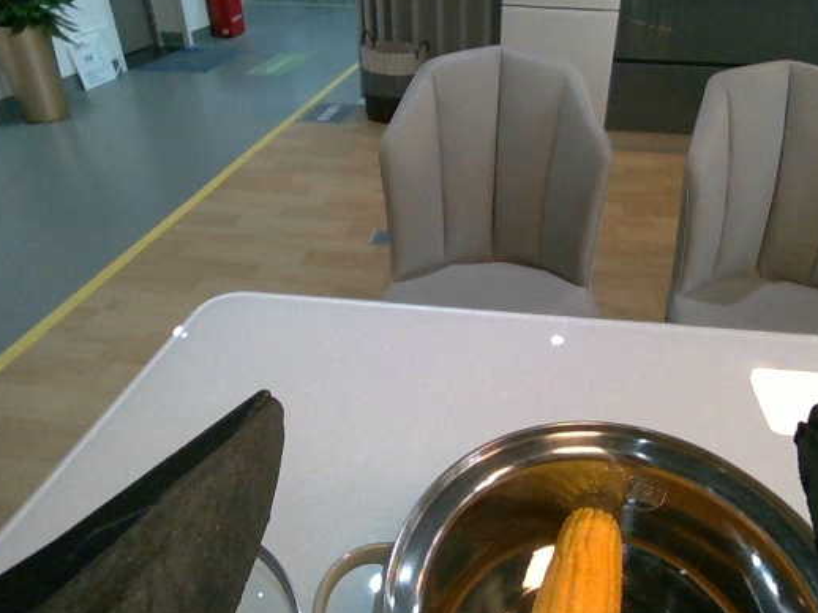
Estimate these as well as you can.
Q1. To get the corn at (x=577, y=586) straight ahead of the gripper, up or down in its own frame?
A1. Down

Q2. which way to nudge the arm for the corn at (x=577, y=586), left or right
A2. Right!

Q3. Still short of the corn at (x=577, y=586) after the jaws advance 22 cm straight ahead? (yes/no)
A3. no

